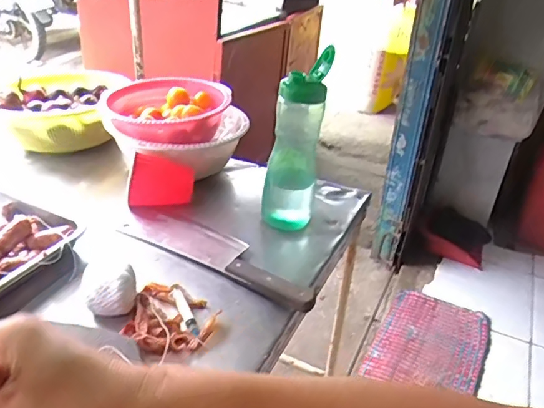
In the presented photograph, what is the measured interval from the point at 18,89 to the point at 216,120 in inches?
17.03

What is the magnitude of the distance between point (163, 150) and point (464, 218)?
5.324ft

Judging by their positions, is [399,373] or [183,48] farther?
[183,48]

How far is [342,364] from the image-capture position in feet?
5.281

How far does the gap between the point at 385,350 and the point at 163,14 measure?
4.317ft

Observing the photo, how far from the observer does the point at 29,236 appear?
0.735 metres

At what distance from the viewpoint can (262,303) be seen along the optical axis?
2.224 ft

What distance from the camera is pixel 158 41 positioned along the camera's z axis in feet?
5.791

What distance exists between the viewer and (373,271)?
194.4 centimetres

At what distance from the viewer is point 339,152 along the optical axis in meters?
2.606

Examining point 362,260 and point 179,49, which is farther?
point 362,260

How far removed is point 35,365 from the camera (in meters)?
0.267

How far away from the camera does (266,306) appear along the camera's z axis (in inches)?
26.59

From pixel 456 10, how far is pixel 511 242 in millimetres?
1113

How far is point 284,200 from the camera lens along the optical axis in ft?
2.715

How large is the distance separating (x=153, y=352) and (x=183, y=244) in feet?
0.716

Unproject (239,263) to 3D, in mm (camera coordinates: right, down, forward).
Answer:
(-47, 86, 720)

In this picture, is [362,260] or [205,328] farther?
[362,260]

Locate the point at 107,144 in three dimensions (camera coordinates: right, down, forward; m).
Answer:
(-0.326, -0.118, 0.983)

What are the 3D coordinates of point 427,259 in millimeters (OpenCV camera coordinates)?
(607, 215, 1935)

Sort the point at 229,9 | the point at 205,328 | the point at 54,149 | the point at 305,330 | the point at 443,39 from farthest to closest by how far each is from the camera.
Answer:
the point at 229,9 → the point at 305,330 → the point at 443,39 → the point at 54,149 → the point at 205,328

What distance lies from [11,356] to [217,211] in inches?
26.96

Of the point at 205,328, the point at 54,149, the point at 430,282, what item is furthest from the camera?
the point at 430,282
